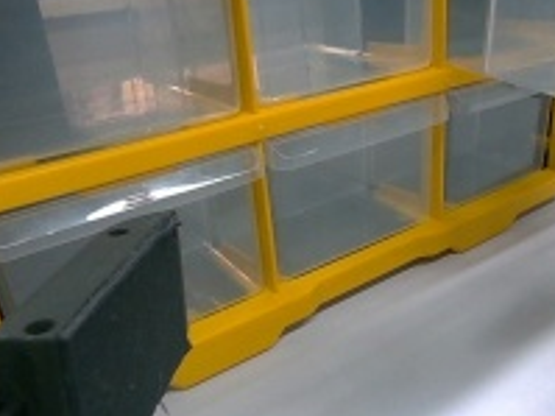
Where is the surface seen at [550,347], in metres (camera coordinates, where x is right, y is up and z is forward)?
(0.136, -0.070, 0.286)

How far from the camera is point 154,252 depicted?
93mm

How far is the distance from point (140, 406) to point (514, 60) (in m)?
0.262

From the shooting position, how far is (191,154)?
259 mm

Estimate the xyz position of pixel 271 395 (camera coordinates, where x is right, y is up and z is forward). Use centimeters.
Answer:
(-0.2, -8.5, 27.9)

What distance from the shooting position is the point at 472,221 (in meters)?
0.371

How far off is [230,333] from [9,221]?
109 millimetres

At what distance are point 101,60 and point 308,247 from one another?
14.3cm

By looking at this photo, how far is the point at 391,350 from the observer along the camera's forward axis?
0.298 metres

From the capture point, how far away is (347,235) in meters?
0.337

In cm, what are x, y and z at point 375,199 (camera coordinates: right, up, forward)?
(5.6, 0.5, 34.3)

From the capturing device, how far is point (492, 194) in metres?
0.389

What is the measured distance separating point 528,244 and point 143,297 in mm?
343

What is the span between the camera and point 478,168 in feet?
1.253

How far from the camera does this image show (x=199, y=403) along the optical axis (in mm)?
280

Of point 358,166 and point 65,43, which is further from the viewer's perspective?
point 358,166

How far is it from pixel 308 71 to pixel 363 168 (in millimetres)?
70

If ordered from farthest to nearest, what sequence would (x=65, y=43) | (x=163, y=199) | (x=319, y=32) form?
(x=319, y=32), (x=163, y=199), (x=65, y=43)

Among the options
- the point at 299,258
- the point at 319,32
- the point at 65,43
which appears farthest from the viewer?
the point at 299,258

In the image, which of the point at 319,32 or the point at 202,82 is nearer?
the point at 202,82

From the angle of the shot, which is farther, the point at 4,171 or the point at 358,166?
the point at 358,166

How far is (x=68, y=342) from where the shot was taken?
7.0 centimetres

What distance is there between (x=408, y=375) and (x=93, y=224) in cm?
15.5
